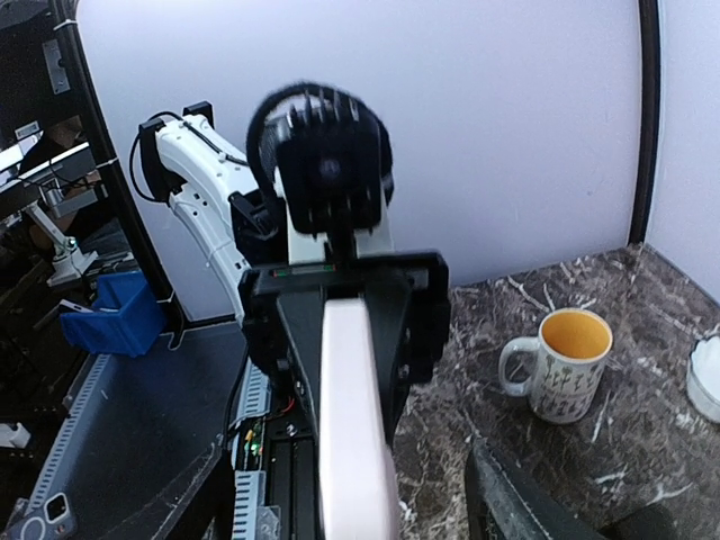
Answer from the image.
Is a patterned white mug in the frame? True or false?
true

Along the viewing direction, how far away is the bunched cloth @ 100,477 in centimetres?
not found

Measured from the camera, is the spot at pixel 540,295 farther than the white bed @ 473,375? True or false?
not in this picture

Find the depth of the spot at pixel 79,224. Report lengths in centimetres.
approximately 115.9 cm

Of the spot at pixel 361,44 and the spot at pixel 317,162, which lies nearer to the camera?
the spot at pixel 317,162

